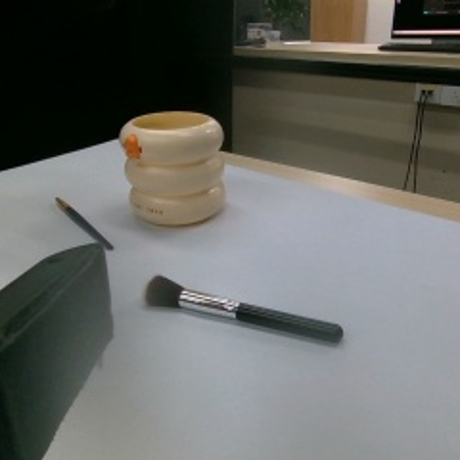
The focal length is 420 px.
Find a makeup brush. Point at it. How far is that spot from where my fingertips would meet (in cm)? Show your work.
Where the fingertips would meet: at (304, 253), depth ≈ 11.2 cm
Makeup brush: at (244, 311), depth ≈ 29.0 cm
Ahead = object depth - fingertip depth = 29.0 - 11.2 = 17.8 cm
Right of the fingertips ≈ -2.8 cm
Down from the fingertips ≈ 5.1 cm
Total distance = √(ahead² + right² + down²) = √(17.8² + (-2.8)² + 5.1²) = 18.7 cm
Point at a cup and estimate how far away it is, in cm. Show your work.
Position in the image: (175, 167)
Opposite edges: (124, 170), (222, 167)
Size in pixels = √((222 - 124)² + (170 - 167)²) = 98 px
Actual size ≈ 9.6 cm
Distance = focal length × actual size / size in pixels = 420 × 9.6 / 98 = 41.1 cm
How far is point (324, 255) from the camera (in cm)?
37.3
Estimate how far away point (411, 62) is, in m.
1.122
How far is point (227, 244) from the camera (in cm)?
39.3
